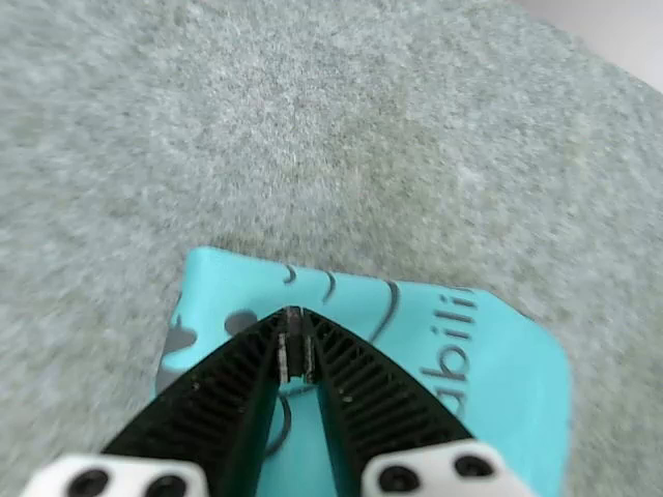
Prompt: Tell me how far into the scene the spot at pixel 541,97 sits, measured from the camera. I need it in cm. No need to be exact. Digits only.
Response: 24

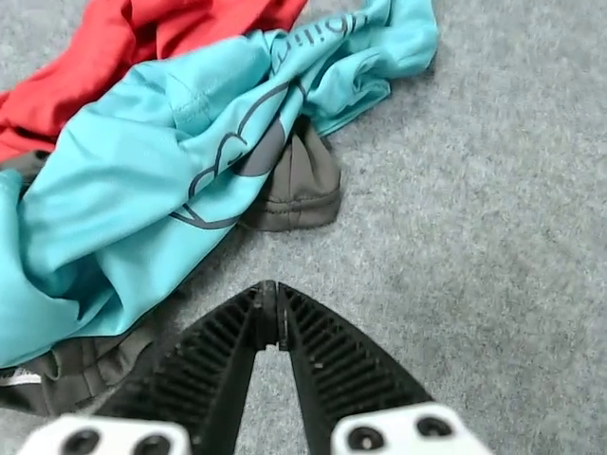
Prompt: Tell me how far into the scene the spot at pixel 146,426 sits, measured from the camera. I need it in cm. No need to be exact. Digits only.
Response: 7

